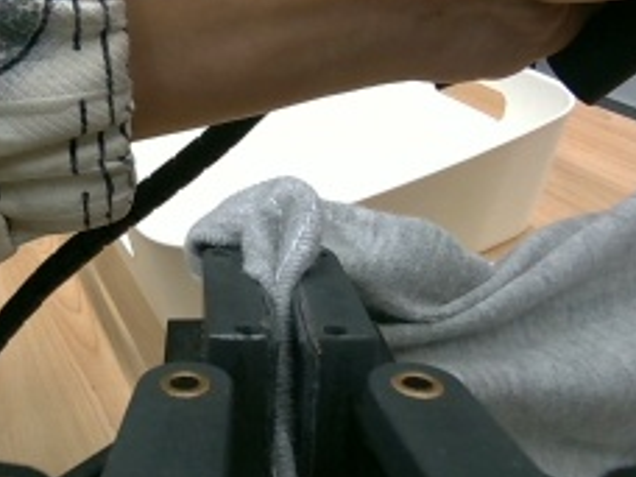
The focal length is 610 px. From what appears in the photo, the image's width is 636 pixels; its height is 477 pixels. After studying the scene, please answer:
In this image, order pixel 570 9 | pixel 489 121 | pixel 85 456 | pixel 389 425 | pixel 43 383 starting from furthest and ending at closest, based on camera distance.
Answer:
pixel 489 121, pixel 43 383, pixel 85 456, pixel 570 9, pixel 389 425

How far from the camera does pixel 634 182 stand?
47.4 centimetres

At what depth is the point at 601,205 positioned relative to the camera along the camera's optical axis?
45.4 cm

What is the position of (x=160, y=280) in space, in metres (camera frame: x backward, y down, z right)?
(-0.301, 0.021, -0.081)

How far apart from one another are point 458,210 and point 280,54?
0.805ft

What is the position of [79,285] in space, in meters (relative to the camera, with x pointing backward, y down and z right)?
(-0.388, 0.032, -0.160)

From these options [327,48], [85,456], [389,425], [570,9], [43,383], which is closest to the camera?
[389,425]

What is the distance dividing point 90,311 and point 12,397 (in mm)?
74

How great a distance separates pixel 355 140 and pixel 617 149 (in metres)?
0.20

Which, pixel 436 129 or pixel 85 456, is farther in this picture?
pixel 436 129

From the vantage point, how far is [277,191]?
0.12m

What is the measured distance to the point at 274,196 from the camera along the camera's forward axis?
121mm

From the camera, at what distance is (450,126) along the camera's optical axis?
47.8 centimetres

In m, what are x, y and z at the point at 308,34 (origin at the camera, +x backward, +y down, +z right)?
(-0.142, -0.047, -0.003)

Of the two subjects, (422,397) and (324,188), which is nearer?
(422,397)

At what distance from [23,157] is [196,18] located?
48 millimetres

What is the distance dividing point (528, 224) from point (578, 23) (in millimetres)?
257

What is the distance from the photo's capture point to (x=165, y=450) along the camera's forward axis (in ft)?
0.19

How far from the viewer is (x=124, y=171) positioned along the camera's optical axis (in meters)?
0.13

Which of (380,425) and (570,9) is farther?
(570,9)

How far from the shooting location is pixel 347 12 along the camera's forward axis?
143 mm

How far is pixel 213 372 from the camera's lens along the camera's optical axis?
2.83 inches

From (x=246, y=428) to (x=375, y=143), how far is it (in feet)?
1.47
